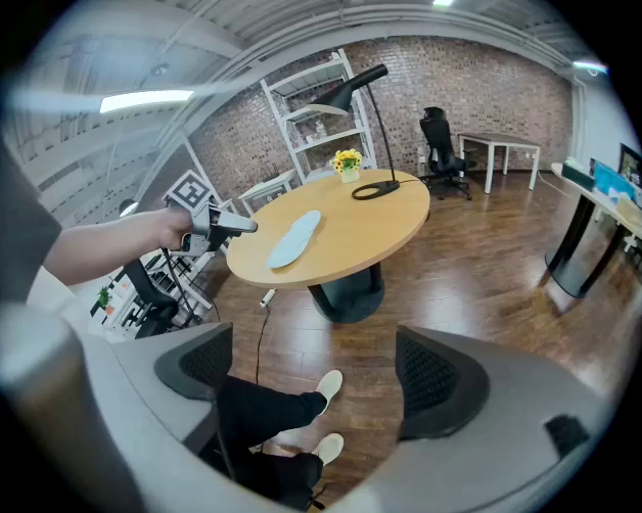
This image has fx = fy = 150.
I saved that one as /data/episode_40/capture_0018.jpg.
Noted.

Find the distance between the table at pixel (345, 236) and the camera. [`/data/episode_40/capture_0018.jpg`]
The table at pixel (345, 236) sits about 47.8 cm away.
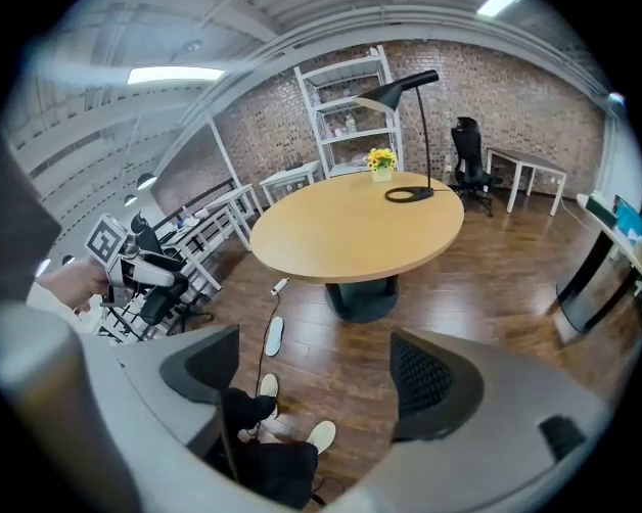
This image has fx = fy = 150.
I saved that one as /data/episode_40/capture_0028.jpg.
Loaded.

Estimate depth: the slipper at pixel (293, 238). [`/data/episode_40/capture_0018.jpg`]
I'd say 55.7 cm.
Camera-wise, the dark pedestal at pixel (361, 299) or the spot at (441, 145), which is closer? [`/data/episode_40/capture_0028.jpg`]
The dark pedestal at pixel (361, 299) is the nearer one.
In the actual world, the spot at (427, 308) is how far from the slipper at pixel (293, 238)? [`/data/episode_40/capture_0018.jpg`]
About 102.0 cm.
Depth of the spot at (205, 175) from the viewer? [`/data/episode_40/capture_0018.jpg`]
It's about 276.5 cm away.
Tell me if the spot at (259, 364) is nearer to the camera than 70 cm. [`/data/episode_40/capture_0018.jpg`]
no
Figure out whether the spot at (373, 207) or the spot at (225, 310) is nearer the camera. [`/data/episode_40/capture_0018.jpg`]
The spot at (373, 207) is nearer the lens.
